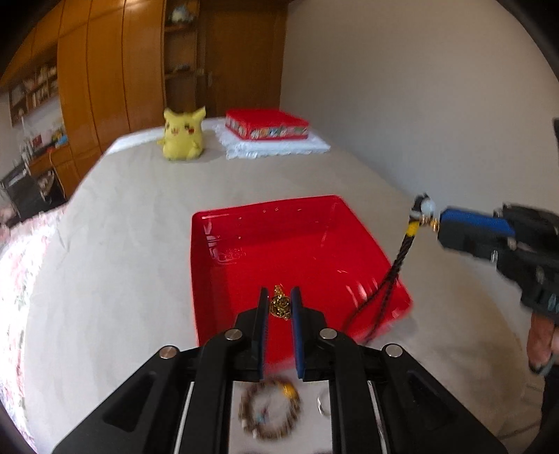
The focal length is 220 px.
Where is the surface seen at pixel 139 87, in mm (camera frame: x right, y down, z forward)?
(-1220, -1309, 1210)

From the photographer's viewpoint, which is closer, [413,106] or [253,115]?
[253,115]

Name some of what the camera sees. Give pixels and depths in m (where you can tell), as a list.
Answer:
- small gold pendant (280, 306): 0.127 m
- red tin (267, 124): 0.623 m
- red open box (217, 265): 0.324 m
- brown bead bracelet (271, 412)
- yellow plush toy (182, 134): 0.495 m

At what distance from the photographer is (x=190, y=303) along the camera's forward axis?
10.74 inches

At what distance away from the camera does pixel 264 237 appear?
367 millimetres

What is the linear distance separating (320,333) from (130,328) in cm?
28.5

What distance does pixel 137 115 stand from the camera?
1.394 metres

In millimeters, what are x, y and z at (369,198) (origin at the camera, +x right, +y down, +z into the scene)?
(227, -100, 502)

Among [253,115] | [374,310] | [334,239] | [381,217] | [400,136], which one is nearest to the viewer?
[374,310]

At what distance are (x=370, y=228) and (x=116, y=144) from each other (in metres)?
1.092

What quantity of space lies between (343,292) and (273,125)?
56.4cm

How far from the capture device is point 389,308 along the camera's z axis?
10.54 inches

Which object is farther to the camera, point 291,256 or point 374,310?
point 291,256

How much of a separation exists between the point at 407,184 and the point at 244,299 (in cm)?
115.5

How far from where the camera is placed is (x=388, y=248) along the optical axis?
38.2 cm

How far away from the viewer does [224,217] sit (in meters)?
0.326

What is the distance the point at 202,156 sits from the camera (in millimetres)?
594

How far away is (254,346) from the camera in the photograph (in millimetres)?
75
